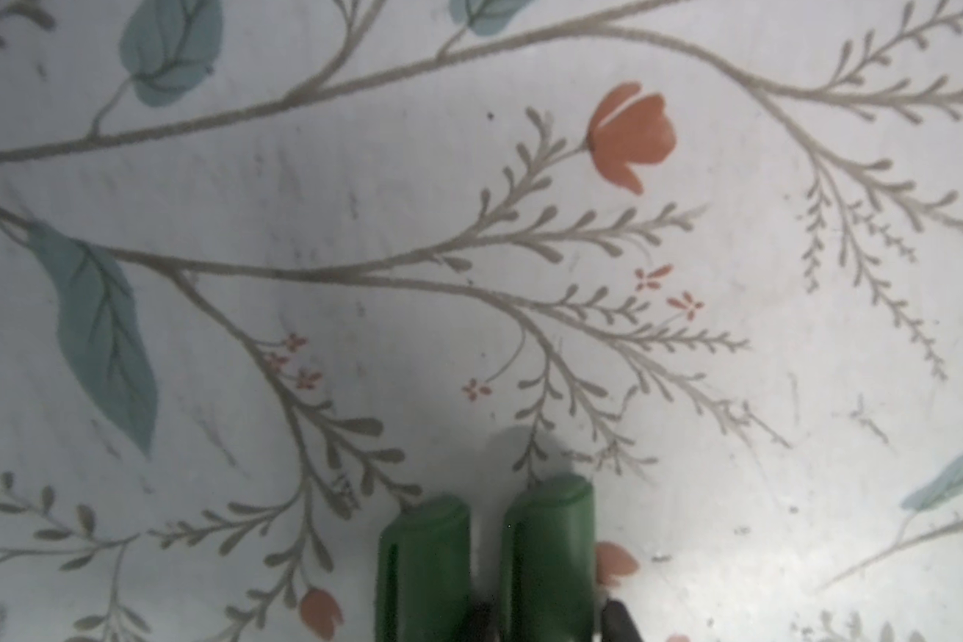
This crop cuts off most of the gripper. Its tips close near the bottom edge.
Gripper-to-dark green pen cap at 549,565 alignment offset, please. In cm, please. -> right: 0.1, up: 1.7
